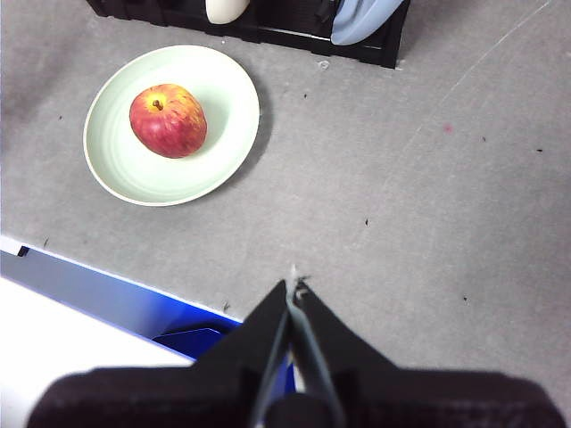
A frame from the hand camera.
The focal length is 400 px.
Real dimensions only: which is smaller, the green plate near (141,177) or the apple near (167,119)?
Answer: The apple
Tell me which way the apple near (167,119) should move sideways to be centred in the frame.
Answer: Right
What camera-frame translation would place the apple near (167,119) exactly where the green plate near (141,177) is (left/right, up/down, forward/back)?
Answer: Left 4.5 cm, down 5.2 cm and forward 5.4 cm
